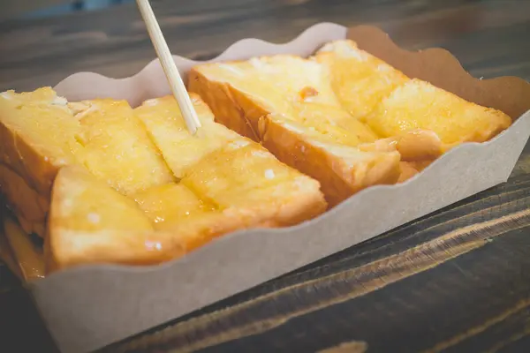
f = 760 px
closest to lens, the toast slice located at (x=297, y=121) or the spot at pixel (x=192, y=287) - the spot at pixel (x=192, y=287)
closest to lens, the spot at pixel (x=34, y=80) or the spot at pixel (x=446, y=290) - the spot at pixel (x=446, y=290)
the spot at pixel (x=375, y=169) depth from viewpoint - 26 centimetres
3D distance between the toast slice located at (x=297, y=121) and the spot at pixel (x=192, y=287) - 10 centimetres
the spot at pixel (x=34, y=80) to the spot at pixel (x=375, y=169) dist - 19 centimetres
